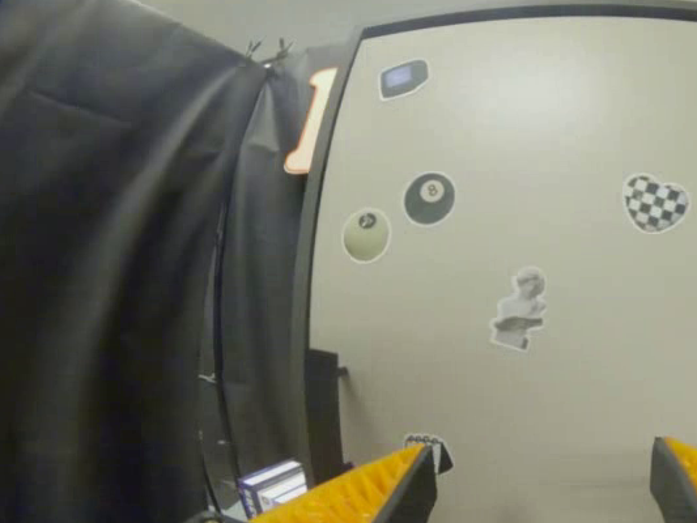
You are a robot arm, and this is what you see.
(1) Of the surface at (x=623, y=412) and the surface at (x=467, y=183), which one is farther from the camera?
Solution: surface at (x=467, y=183)
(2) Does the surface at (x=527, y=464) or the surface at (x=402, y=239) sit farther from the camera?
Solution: surface at (x=402, y=239)
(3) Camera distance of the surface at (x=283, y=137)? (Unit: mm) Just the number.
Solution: 1023
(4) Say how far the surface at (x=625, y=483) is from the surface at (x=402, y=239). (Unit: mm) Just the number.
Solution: 260
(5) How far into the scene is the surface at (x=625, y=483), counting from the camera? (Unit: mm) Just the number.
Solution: 209
